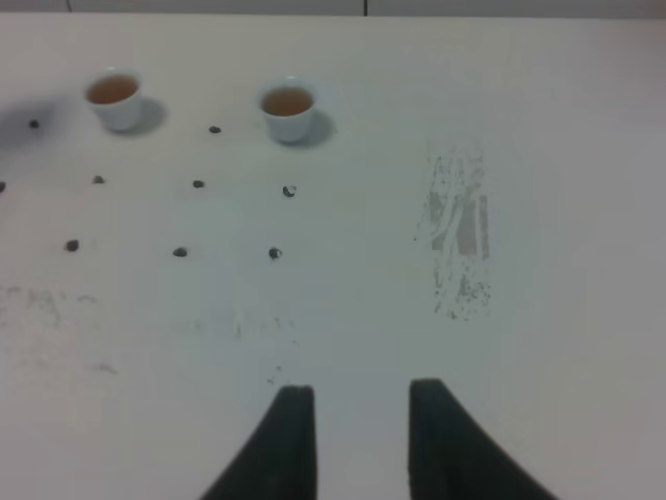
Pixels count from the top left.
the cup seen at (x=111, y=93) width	4.7 centimeters
